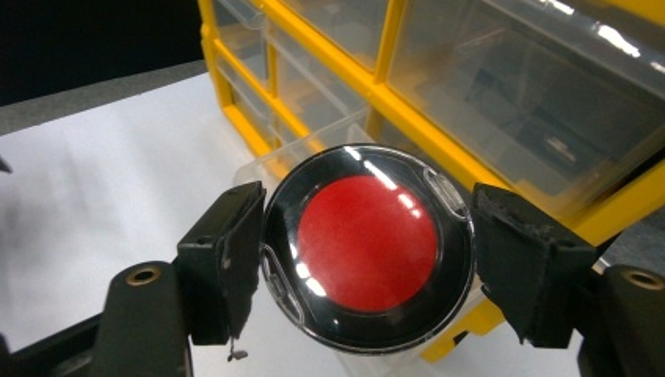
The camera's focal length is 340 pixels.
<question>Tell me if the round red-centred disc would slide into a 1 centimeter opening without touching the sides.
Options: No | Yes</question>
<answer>No</answer>
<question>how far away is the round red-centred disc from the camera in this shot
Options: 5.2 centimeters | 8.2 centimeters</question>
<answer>8.2 centimeters</answer>
